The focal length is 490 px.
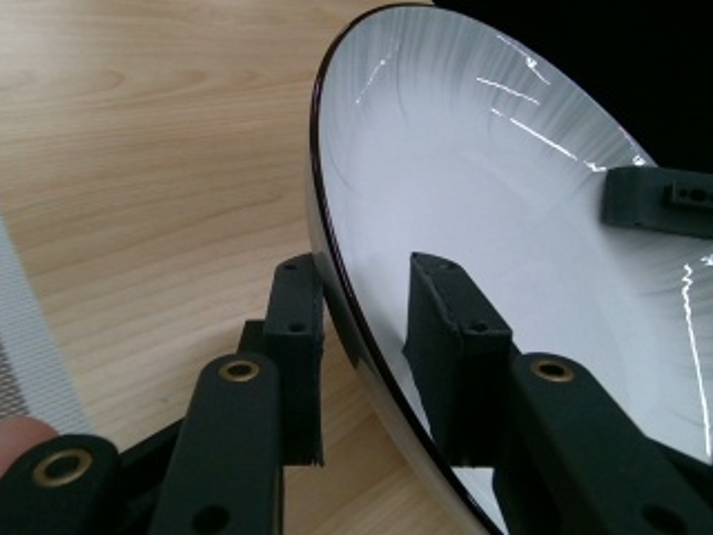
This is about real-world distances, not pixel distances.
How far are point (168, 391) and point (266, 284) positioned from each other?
0.219 feet

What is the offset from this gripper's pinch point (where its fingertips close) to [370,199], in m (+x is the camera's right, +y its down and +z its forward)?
(0.002, -0.028, 0.030)

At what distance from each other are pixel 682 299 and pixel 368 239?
13.4cm

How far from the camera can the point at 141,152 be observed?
0.739 feet

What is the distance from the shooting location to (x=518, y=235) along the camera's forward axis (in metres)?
0.181

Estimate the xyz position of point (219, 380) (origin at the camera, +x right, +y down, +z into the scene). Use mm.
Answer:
(-19, 16, 67)

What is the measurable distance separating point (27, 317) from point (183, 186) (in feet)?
0.305

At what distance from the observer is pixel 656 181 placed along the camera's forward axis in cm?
19.2

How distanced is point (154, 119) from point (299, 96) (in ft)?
0.344

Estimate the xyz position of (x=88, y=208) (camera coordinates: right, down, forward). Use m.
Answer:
(-0.113, -0.025, 0.195)

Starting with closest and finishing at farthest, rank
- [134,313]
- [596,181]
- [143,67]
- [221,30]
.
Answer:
1. [134,313]
2. [596,181]
3. [143,67]
4. [221,30]

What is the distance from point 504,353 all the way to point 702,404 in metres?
0.141

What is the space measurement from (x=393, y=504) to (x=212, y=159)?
18.3 cm

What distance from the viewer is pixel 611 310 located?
0.183m

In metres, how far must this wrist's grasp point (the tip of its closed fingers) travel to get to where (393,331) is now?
0.010

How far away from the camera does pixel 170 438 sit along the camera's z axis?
0.219 ft

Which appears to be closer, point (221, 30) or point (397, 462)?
point (397, 462)

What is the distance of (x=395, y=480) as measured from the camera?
0.655 feet

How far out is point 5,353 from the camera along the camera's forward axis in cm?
15.2

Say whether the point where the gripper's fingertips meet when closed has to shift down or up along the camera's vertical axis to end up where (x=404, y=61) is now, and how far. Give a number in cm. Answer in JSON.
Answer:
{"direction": "up", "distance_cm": 8.0}

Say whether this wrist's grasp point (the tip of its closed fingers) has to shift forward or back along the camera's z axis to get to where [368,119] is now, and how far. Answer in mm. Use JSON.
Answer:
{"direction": "forward", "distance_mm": 44}

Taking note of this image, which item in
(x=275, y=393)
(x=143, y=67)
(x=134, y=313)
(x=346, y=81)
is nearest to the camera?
(x=275, y=393)

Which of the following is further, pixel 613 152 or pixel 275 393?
pixel 613 152

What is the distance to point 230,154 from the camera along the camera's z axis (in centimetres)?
25.4

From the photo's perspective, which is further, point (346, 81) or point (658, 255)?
point (658, 255)

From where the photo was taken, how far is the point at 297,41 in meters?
0.352

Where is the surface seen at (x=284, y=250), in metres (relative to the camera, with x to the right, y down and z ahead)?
(-0.036, -0.008, 0.237)
